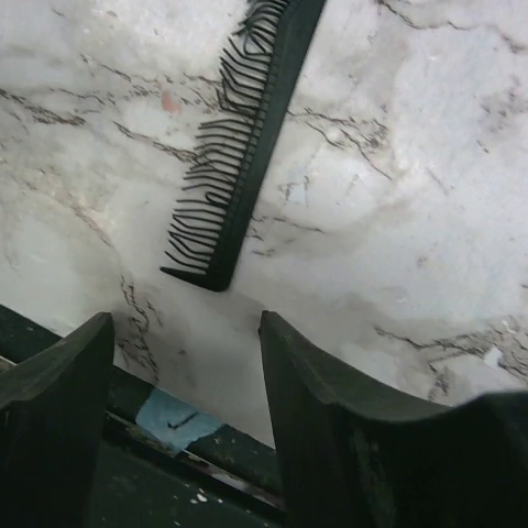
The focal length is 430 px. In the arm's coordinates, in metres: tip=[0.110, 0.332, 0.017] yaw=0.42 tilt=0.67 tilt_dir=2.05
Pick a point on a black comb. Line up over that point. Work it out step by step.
Black comb: pixel (264, 55)
Spot straight below the gripper: (188, 319)
Error right in the picture ≈ 0.025 m
Error up in the picture ≈ 0.085 m
Picture right, in the arm's axes = (cos(yaw), sin(yaw)) = (cos(0.42), sin(0.42)) = (0.913, 0.408)
Picture up, in the arm's axes = (-sin(yaw), cos(yaw)) = (-0.408, 0.913)
Move = error right × picture right + error up × picture up = 0.025 × (0.913, 0.408) + 0.085 × (-0.408, 0.913) = (-0.012, 0.088) m
Target = tip + move = (0.110, 0.332) + (-0.012, 0.088) = (0.098, 0.420) m
Length of the move = √((-0.012)² + 0.088²) = 0.089 m
Lined up already (within 0.02 m)? 0.089 ≥ 0.02, so no
